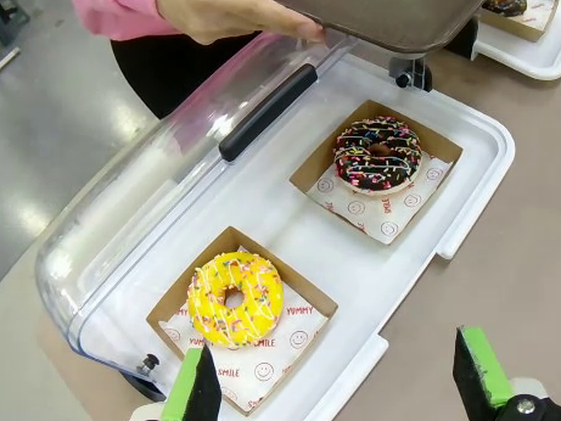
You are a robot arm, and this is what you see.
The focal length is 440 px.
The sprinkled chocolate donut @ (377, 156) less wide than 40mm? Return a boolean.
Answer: false
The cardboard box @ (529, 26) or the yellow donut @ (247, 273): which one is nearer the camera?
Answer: the yellow donut
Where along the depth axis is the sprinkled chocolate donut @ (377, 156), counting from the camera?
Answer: 453mm
